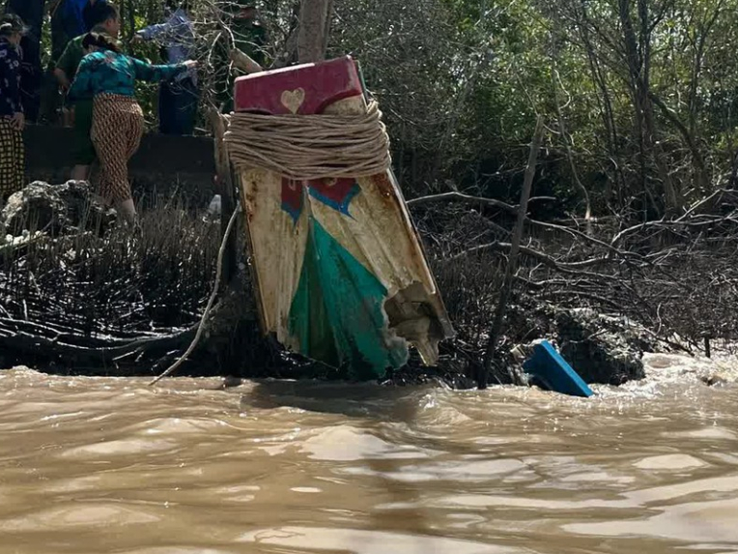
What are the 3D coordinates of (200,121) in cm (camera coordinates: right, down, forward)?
(-201, -186, 1400)

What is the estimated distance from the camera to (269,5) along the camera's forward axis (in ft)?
42.5

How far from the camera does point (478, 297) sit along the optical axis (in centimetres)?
671

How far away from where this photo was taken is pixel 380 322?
539 cm

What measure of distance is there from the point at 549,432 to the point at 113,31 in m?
5.96

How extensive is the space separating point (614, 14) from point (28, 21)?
10.2 meters

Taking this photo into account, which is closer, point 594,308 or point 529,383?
point 529,383

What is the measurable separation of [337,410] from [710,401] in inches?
75.1

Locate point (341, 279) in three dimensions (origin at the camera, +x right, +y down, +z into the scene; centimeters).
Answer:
(-12, 1, 536)

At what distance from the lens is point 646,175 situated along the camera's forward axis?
1640cm

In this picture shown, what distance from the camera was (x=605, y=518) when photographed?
293cm

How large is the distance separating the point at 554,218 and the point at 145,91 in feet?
19.8

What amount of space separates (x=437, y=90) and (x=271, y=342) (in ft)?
37.6

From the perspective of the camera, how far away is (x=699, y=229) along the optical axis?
34.3 feet

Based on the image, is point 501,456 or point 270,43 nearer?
point 501,456

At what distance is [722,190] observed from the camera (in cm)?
1073

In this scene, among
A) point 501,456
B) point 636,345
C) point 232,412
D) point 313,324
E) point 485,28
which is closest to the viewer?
point 501,456

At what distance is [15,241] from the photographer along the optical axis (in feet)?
22.8

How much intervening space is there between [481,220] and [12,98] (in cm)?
370

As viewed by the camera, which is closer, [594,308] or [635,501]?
[635,501]

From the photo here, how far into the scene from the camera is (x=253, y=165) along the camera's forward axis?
5305 millimetres

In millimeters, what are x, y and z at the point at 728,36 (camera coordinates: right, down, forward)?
(5554, -3717, 18042)

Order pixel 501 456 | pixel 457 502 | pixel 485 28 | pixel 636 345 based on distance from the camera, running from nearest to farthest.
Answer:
pixel 457 502 → pixel 501 456 → pixel 636 345 → pixel 485 28
